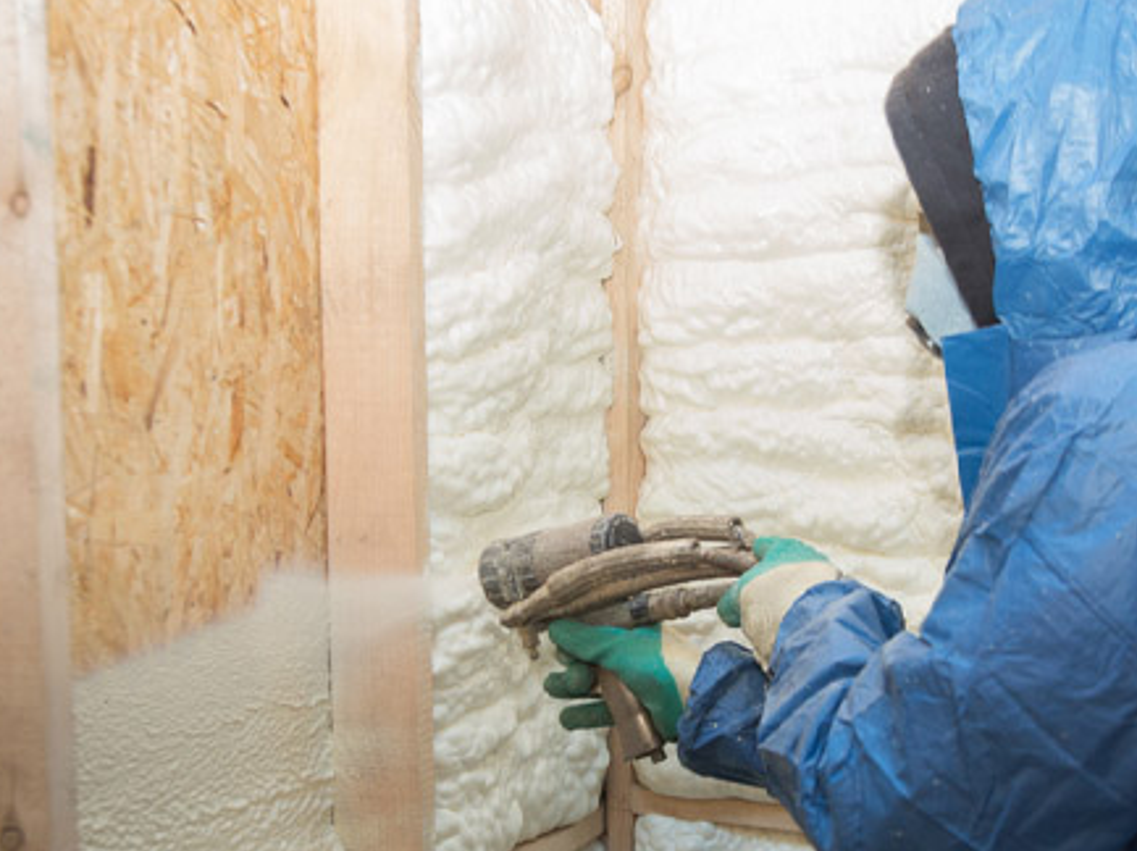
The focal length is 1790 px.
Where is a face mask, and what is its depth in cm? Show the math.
Pixel: (936, 298)
Opposite edges: (922, 232), (938, 353)
Size in the image = √((938 - 922)² + (353 - 232)²) = 122 px
Physical size ≈ 9.5 cm
Distance = focal length × physical size / size in the image = 1790 × 9.5 / 122 = 139.4 cm
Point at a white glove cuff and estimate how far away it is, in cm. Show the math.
Pixel: (775, 602)
Opposite edges: (749, 644), (812, 560)
Size in the image = √((812 - 749)² + (644 - 560)²) = 105 px
Physical size ≈ 8.1 cm
Distance = focal length × physical size / size in the image = 1790 × 8.1 / 105 = 138.1 cm
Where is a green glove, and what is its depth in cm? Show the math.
Pixel: (631, 665)
Opposite edges: (550, 673), (691, 678)
Size in the image = √((691 - 550)² + (678 - 673)²) = 141 px
Physical size ≈ 12.3 cm
Distance = focal length × physical size / size in the image = 1790 × 12.3 / 141 = 156.1 cm
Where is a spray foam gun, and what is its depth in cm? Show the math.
Pixel: (615, 589)
Opposite edges: (492, 602), (752, 566)
Size in the image = √((752 - 492)² + (602 - 566)²) = 262 px
Physical size ≈ 22.6 cm
Distance = focal length × physical size / size in the image = 1790 × 22.6 / 262 = 154.4 cm
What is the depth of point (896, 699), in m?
1.16
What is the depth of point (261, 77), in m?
1.48
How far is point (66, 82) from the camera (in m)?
1.28
